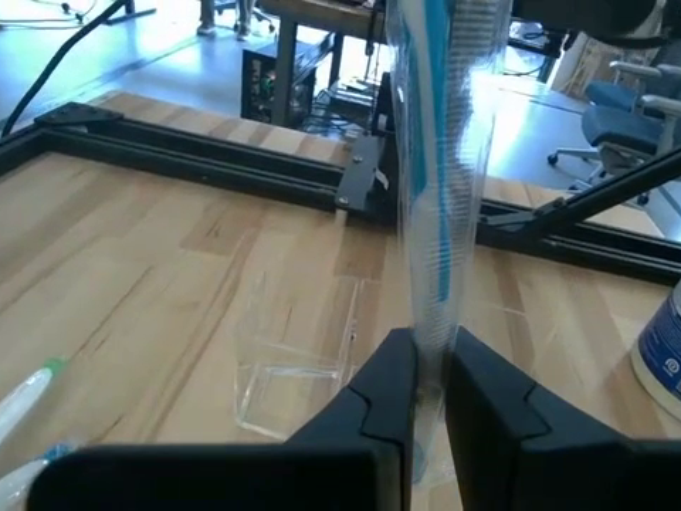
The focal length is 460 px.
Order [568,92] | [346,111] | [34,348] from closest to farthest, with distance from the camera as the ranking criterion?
[34,348] → [346,111] → [568,92]

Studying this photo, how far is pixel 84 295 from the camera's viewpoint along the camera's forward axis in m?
0.341

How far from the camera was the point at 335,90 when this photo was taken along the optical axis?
8.706 feet

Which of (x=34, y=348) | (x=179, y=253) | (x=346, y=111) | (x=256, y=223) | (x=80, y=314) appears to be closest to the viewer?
(x=34, y=348)

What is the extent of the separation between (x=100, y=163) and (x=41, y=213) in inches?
3.88

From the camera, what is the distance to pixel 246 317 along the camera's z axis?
34.7 cm

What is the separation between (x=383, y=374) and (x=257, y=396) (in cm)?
23.2

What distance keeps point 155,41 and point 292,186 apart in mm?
3826

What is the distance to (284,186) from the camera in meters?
0.476

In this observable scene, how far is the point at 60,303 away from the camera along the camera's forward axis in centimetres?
33.4

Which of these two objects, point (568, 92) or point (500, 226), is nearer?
point (500, 226)

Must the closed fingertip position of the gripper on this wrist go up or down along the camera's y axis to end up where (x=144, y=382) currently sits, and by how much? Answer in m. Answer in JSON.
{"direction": "down", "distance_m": 0.057}

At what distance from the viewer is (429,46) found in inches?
2.99

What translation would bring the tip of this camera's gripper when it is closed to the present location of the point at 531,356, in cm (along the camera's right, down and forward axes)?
(13.1, 6.1, 24.5)

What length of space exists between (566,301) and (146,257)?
37.3cm

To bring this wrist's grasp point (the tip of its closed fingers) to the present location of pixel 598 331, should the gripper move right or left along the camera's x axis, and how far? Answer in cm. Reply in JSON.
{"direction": "right", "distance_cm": 20.9}

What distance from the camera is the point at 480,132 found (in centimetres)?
8.3

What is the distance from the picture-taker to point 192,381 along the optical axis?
297mm

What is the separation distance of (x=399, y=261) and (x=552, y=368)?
0.162 metres

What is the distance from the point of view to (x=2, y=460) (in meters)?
0.245

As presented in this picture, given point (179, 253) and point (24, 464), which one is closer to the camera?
point (24, 464)

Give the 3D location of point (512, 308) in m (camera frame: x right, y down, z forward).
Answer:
(0.155, 0.048, 0.398)

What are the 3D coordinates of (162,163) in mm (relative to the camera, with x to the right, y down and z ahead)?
(-179, -93, 486)

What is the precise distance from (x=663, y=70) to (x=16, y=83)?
11.183 ft

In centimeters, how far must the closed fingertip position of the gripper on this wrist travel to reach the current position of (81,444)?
23.0

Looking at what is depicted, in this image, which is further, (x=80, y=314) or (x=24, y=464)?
(x=80, y=314)

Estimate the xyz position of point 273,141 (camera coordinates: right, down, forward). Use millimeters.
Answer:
(-83, -144, 593)
